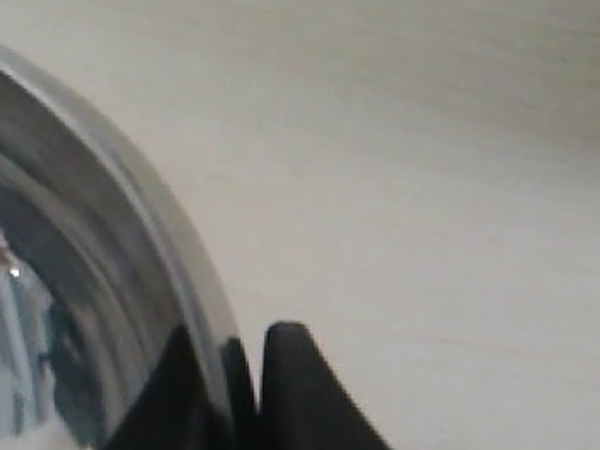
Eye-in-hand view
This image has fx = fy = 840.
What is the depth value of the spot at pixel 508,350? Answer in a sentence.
It's about 6.5 inches away.
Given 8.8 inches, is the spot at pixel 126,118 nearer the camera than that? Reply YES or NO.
YES.
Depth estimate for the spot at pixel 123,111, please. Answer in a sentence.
The spot at pixel 123,111 sits about 6.9 inches away.
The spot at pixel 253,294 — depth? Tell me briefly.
Roughly 6.7 inches from the viewpoint.
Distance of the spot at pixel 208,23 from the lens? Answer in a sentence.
It's roughly 6.9 inches from the lens.
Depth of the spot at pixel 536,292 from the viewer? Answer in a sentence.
That's 6.5 inches.
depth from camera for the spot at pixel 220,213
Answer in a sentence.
It's about 6.8 inches away.
